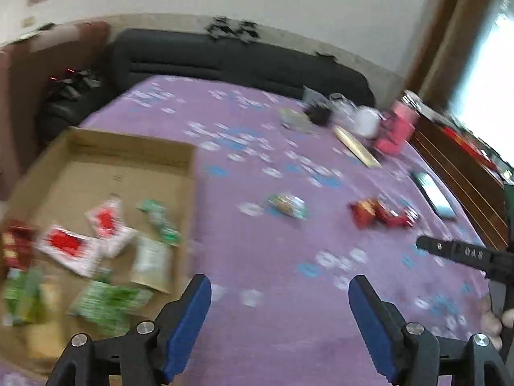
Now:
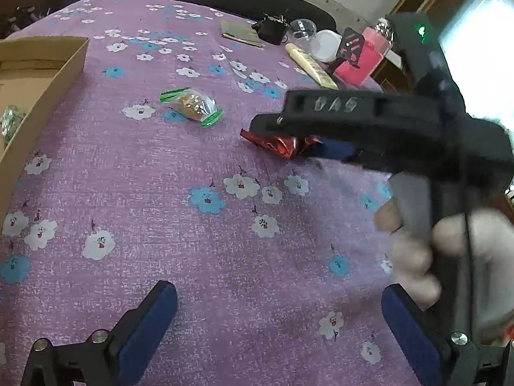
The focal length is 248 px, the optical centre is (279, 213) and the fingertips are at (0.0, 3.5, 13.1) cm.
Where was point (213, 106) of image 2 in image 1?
[301, 204]
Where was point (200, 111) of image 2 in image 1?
[293, 209]
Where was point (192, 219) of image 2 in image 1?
[301, 281]
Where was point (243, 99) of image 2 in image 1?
[317, 193]
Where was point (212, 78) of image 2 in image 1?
[292, 176]
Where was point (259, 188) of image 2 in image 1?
[336, 260]
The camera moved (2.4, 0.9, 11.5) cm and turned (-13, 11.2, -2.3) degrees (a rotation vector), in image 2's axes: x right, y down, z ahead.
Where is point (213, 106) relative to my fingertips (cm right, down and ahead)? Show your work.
Same point in image 1: (301, 204)
Lens distortion: too large to triangulate
Estimated depth ≈ 19.3 cm
Right of the camera ≈ -5.7 cm
Down from the camera ≈ -9.2 cm
From the fingertips = (right, down, depth) - fingertips = (-5.7, -9.2, 19.3) - (0.0, 3.5, 13.1) = (-5.7, -12.7, 6.2) cm
Between the fingers? no
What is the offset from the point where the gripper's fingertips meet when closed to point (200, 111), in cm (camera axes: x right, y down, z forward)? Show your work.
Same point in image 1: (293, 209)
Lens distortion: too large to triangulate
Estimated depth ≈ 17.9 cm
Right of the camera ≈ -6.4 cm
Down from the camera ≈ -8.1 cm
From the fingertips = (right, down, depth) - fingertips = (-6.4, -8.1, 17.9) - (0.0, 3.5, 13.1) = (-6.4, -11.6, 4.8) cm
Between the fingers? no
